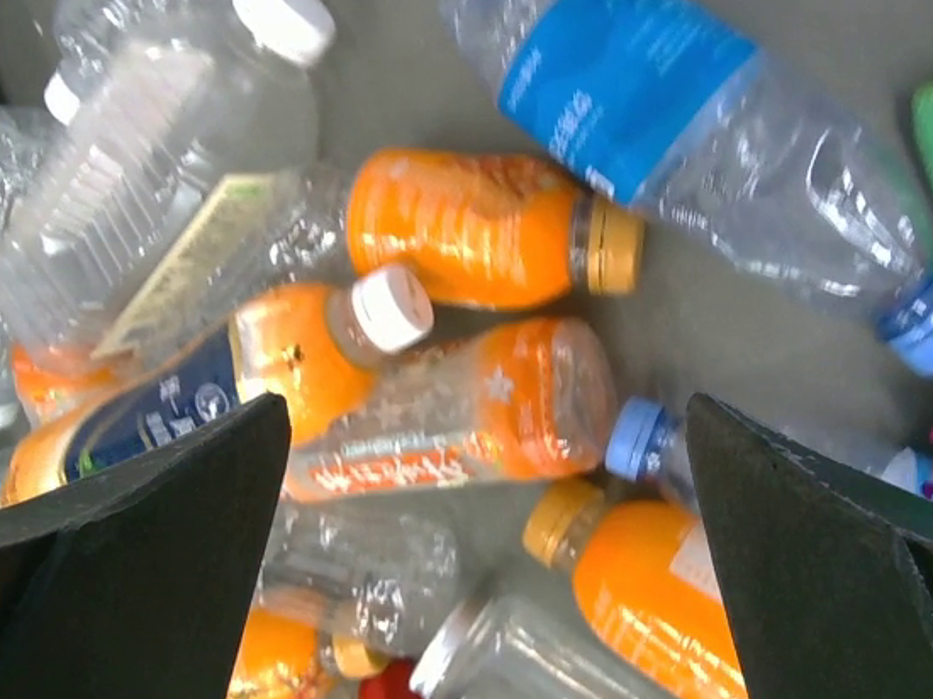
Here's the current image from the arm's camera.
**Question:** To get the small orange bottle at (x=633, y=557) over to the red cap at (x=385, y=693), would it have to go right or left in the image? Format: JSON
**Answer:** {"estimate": "left"}

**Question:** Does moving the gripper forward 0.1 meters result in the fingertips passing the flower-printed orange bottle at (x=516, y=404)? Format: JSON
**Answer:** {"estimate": true}

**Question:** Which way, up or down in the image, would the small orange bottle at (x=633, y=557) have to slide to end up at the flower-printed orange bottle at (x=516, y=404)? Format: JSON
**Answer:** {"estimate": "up"}

